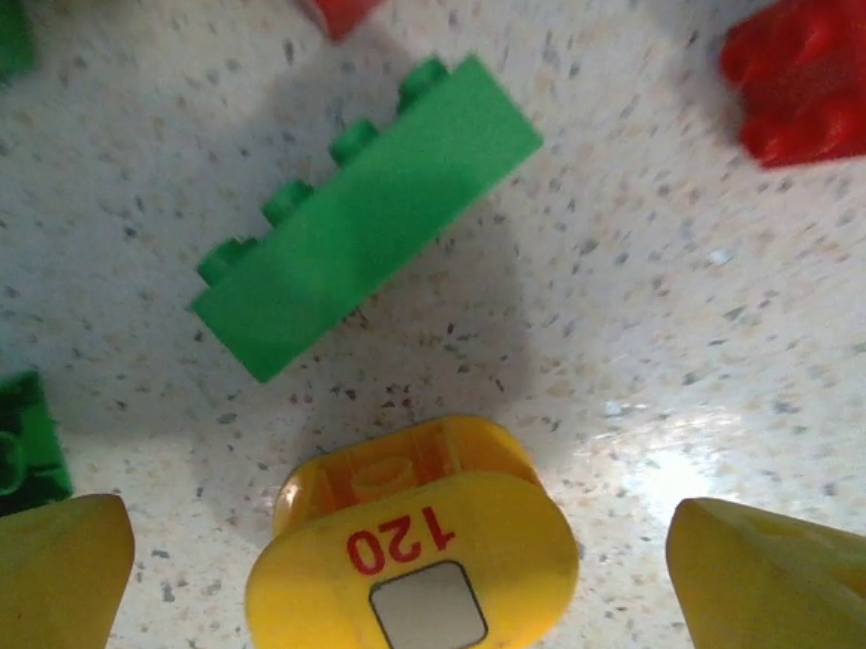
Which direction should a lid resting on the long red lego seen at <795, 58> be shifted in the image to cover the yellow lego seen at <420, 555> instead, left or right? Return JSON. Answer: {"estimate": "left"}
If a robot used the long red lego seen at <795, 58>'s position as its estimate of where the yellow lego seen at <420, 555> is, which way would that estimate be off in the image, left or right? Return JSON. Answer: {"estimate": "right"}
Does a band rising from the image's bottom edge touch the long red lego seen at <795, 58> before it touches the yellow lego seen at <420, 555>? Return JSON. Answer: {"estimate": "no"}
